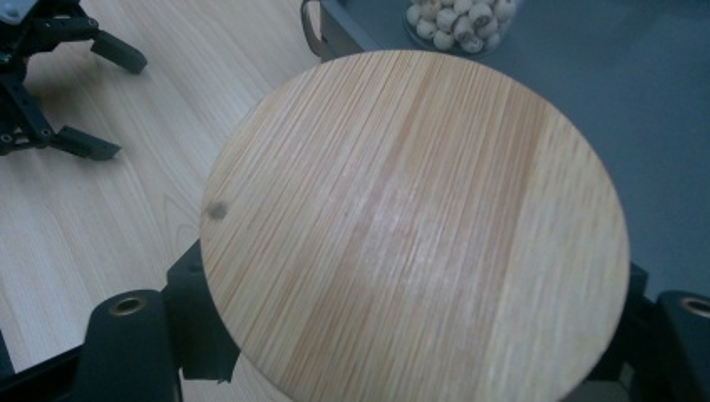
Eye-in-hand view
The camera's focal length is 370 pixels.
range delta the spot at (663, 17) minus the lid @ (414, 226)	18.4cm.
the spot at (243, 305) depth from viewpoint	6.3cm.
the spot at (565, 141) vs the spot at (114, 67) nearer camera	The spot at (565, 141).
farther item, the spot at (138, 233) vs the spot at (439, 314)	The spot at (138, 233).
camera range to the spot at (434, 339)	6.1cm.
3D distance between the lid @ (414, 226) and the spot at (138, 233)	27.5cm.
